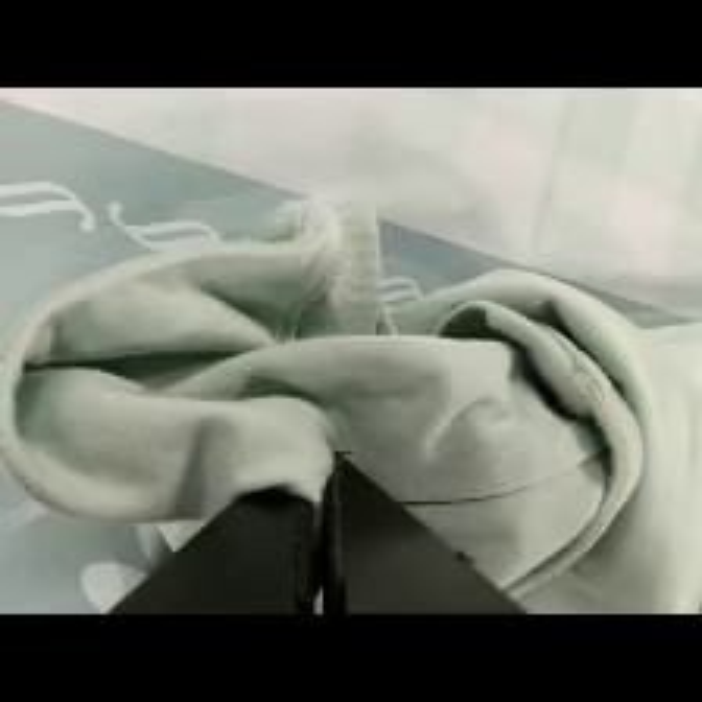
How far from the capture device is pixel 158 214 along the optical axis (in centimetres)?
18.1

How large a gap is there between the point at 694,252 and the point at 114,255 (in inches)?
9.36

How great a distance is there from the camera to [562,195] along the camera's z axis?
257mm

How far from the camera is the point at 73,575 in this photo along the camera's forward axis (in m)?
0.184

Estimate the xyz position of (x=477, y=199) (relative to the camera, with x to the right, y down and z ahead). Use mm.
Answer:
(47, -52, 237)

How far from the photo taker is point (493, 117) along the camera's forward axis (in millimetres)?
234

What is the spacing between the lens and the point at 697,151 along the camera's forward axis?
0.295 metres

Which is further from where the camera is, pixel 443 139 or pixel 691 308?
pixel 691 308

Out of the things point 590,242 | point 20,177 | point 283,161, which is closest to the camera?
point 20,177

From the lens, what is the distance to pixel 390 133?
21.4 centimetres

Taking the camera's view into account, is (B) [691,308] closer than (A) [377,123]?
No

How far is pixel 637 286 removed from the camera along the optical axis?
11.39 inches

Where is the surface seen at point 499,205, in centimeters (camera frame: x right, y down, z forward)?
(5.6, -5.1, 24.2)

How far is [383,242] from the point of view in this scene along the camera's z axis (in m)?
0.219

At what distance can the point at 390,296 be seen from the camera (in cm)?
22.4

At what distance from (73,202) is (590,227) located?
0.592 feet

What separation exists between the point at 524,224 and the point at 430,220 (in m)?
0.041

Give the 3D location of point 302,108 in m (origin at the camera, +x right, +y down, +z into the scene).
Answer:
(-0.006, -0.067, 0.197)

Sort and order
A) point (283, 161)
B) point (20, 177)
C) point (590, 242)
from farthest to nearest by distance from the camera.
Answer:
point (590, 242) → point (283, 161) → point (20, 177)

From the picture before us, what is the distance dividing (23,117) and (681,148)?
24.0 cm

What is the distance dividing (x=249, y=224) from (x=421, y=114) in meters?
0.065

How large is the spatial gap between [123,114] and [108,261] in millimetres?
34

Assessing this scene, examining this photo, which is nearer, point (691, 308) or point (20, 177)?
point (20, 177)
